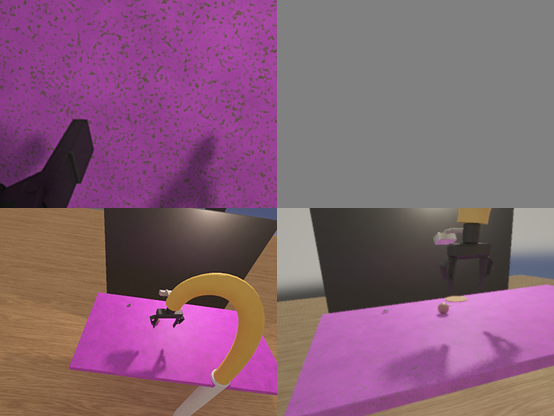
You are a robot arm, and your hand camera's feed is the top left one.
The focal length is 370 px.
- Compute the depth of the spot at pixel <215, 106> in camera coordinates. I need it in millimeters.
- 271 mm
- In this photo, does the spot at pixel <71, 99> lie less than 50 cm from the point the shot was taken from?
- Yes
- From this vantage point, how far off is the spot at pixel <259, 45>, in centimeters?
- 23.9 cm
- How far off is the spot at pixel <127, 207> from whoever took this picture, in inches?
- 13.4 in
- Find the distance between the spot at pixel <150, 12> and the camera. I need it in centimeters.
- 24.3 cm
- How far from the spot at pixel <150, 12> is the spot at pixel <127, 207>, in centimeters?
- 18.2 cm
